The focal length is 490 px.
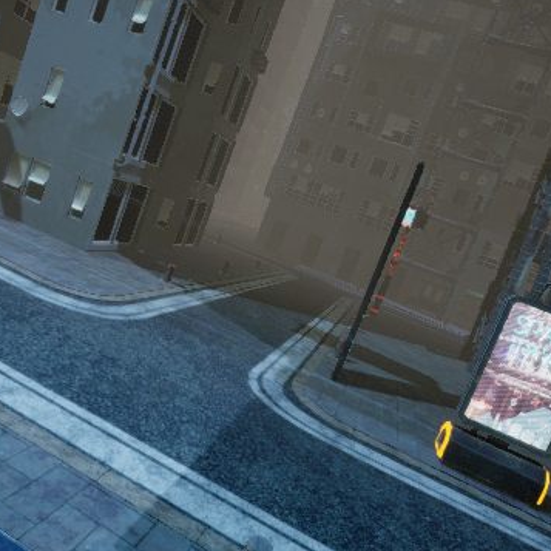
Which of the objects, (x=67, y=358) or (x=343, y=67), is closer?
(x=67, y=358)

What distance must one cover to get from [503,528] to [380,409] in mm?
3521

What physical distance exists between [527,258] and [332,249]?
64.6 ft

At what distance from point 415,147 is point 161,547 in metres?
34.2

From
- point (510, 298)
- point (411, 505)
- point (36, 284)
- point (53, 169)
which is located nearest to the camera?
point (411, 505)

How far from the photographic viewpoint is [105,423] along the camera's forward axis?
643 centimetres

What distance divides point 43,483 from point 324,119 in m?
36.4

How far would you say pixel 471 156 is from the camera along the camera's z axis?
118 feet

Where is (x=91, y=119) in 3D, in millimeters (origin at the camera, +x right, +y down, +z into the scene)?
(-5808, -4919, 14930)

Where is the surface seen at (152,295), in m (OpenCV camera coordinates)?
(-3.41, 0.53, 13.30)

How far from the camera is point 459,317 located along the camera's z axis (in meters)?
36.4

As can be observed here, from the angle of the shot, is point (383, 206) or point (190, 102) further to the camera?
point (383, 206)

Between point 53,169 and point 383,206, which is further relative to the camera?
point 383,206

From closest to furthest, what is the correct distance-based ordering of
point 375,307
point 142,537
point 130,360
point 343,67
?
1. point 142,537
2. point 130,360
3. point 375,307
4. point 343,67

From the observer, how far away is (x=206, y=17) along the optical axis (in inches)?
645

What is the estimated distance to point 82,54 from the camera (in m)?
14.9

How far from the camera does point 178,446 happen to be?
260 inches

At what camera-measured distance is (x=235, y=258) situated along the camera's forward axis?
27167mm

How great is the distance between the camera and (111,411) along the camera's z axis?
6782 mm

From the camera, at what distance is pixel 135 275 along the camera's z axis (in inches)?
576

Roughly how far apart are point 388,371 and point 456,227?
75.4 ft

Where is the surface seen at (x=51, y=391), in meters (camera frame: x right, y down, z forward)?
(-3.10, 1.59, 6.64)

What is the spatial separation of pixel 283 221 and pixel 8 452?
114ft
